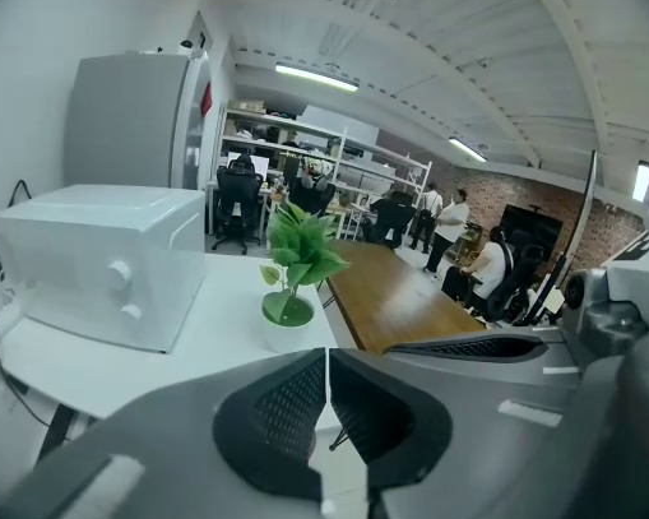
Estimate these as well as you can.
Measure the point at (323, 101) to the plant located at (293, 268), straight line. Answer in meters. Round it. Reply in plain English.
Around 3.9 m.
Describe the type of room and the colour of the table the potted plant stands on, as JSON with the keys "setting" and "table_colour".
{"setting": "office or workshop", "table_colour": "white"}
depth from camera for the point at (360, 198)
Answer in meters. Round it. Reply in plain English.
Depth: 3.4 m.
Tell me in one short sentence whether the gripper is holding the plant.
No, the gripper is not holding the plant.
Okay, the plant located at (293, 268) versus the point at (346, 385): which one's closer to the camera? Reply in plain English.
The point at (346, 385), it seems.
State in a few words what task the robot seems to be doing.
Possibly approaching a potted plant
